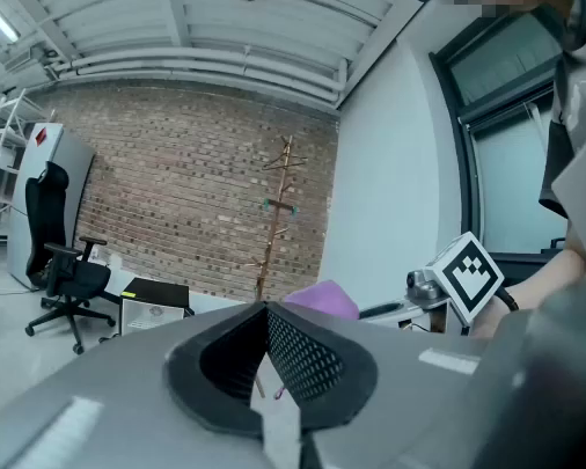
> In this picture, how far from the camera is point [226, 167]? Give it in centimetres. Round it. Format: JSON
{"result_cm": 147}
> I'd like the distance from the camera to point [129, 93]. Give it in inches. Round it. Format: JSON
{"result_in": 42}
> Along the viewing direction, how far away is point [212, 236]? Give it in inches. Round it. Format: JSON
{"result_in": 57}
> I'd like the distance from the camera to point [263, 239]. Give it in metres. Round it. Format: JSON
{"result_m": 1.59}
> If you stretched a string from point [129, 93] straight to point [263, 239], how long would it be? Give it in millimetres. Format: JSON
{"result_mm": 2308}
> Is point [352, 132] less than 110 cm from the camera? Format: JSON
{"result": false}
